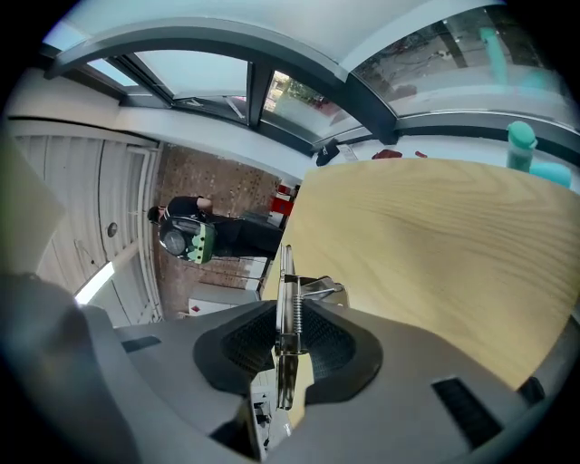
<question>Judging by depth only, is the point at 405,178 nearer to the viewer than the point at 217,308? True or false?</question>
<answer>True</answer>
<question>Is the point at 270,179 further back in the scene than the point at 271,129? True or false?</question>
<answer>True</answer>
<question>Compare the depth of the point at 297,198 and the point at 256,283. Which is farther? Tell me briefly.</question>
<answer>It would be the point at 256,283.</answer>
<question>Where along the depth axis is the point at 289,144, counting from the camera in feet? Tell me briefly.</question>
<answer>The point at 289,144 sits about 4.2 feet away.</answer>
